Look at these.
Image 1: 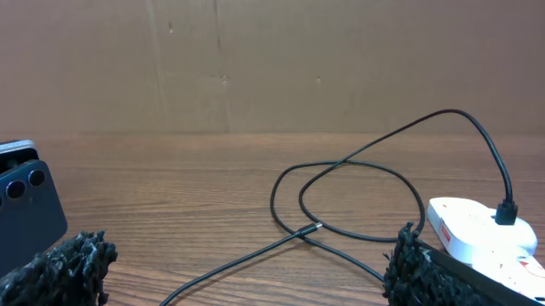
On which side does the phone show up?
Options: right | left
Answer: left
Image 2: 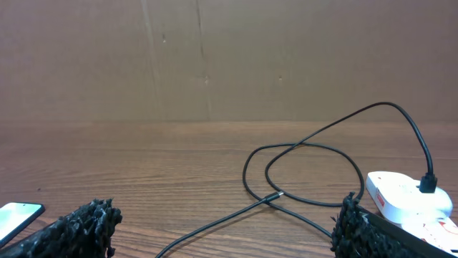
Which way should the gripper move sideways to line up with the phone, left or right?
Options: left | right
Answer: left
